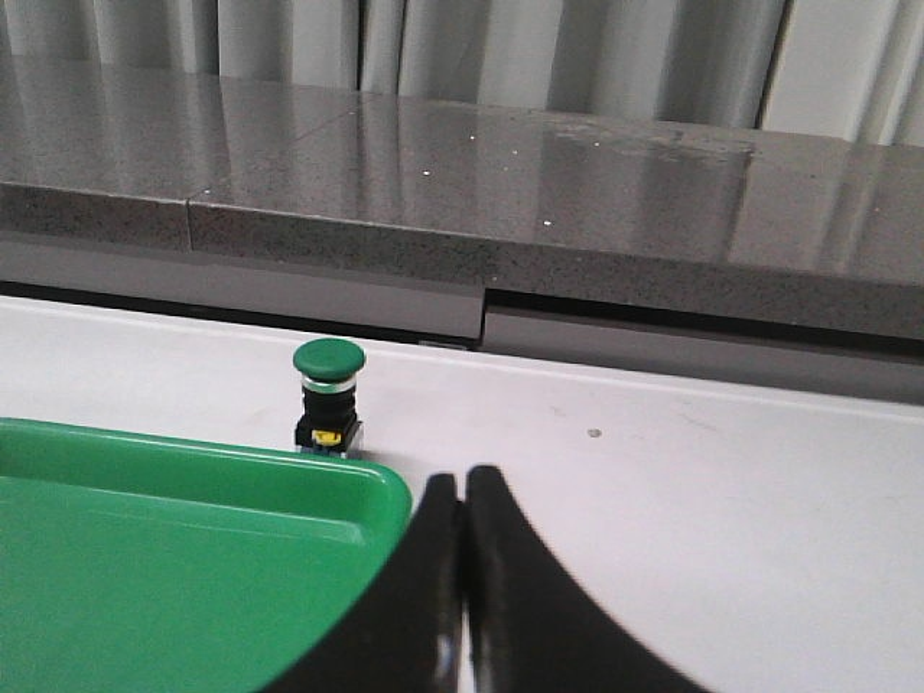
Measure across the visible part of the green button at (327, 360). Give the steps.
Actual span ≈ 3.7 cm
Edge pixels: (293, 360), (364, 360)
Apparent span = 364 - 293 = 71 px
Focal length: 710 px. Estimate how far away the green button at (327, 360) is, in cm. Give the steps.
Distance = focal length · actual span / apparent span = 710 · 3.7 / 71 = 37.0 cm
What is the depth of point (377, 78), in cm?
100.8
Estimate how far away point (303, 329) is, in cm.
57.5
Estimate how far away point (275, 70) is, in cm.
102.3
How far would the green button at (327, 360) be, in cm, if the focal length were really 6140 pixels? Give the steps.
Distance = focal length · actual span / apparent span = 6140 · 3.7 / 71 = 320.0 cm
